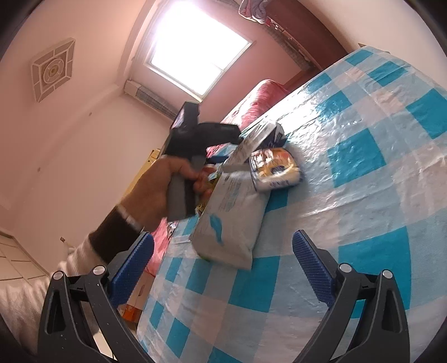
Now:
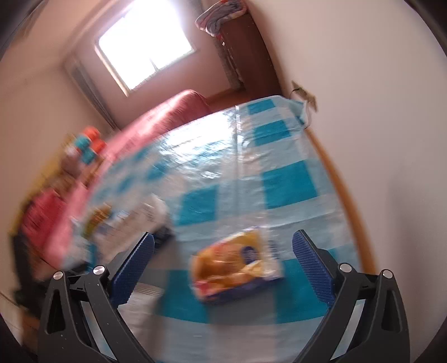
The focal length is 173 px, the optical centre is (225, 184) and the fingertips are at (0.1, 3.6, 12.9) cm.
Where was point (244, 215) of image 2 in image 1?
[415, 151]
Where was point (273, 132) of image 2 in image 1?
[389, 72]
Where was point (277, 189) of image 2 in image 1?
[429, 118]
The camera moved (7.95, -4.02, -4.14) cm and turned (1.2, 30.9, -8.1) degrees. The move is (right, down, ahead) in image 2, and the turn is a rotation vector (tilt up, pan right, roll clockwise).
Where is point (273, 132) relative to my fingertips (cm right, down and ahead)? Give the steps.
Match in image 1: (389, 72)
Lens distortion: too large to triangulate
Estimated depth ≈ 26.0 cm
Right of the camera ≈ 7.7 cm
Down from the camera ≈ -8.4 cm
Offset = (right, down, depth) - fingertips = (7.7, -8.4, 26.0) - (0.1, 3.6, 12.9) = (7.6, -12.0, 13.1) cm
Between the fingers? no
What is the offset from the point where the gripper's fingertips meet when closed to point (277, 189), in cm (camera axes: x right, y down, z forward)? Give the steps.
Match in image 1: (429, 118)
Lens distortion: too large to triangulate
Estimated depth ≈ 18.8 cm
Right of the camera ≈ 5.8 cm
Down from the camera ≈ 0.5 cm
Offset = (right, down, depth) - fingertips = (5.8, 0.5, 18.8) - (0.1, 3.6, 12.9) = (5.7, -3.1, 5.9) cm
Between the fingers? no
